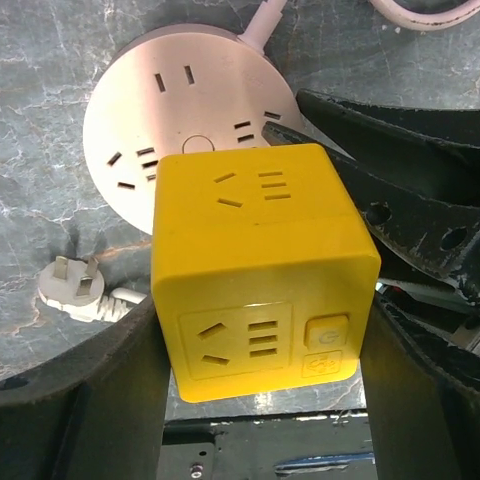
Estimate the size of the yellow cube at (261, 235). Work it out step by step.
Actual size ≈ 7.7 cm
Edges: (254, 149), (276, 389)
Size in pixels = √((276 - 254)² + (389 - 149)²) = 241 px
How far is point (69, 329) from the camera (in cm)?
27.4
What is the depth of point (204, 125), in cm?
19.2
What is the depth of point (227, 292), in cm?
10.7
